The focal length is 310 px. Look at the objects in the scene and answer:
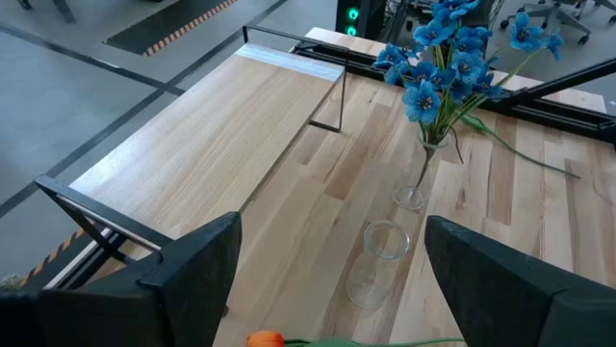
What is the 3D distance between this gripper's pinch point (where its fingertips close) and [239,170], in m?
0.284

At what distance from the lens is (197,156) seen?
38.8 centimetres

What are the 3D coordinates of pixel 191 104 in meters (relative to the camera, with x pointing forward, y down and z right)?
(0.454, -0.104, -0.174)

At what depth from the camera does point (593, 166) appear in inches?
23.50

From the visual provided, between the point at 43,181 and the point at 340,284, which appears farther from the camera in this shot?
the point at 340,284

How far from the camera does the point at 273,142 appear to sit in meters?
0.409

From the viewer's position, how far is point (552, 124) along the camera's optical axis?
66.8cm

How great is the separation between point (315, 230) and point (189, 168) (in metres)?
0.217

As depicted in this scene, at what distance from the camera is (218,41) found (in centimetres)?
257.5

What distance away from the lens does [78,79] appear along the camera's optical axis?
219.5cm

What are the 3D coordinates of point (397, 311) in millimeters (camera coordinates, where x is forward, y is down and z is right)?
(417, 182, 117)

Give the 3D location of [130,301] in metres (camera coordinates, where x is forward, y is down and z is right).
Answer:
(0.051, 0.021, -0.029)

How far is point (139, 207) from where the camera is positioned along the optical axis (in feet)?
1.106

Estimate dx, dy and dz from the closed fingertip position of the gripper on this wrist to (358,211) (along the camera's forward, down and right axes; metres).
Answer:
(0.411, 0.040, 0.071)

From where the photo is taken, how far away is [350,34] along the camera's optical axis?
2.162 m

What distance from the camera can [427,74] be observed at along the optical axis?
1.095 feet

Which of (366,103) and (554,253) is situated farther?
(366,103)

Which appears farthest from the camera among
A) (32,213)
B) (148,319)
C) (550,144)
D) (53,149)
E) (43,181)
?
(53,149)

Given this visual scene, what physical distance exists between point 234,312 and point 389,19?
97.15 inches

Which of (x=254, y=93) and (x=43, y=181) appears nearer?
(x=43, y=181)

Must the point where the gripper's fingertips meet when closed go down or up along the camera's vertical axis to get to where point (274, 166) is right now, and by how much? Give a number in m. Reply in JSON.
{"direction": "up", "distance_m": 0.031}

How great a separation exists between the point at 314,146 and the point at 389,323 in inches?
13.44

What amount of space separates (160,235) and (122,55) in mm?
2692

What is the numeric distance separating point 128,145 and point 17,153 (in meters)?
1.946

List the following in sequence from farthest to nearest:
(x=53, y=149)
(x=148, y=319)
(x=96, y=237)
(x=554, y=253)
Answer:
(x=53, y=149) → (x=554, y=253) → (x=96, y=237) → (x=148, y=319)

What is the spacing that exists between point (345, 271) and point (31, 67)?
2.919m

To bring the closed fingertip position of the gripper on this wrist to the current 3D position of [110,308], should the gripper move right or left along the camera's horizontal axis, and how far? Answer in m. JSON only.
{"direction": "left", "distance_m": 0.040}
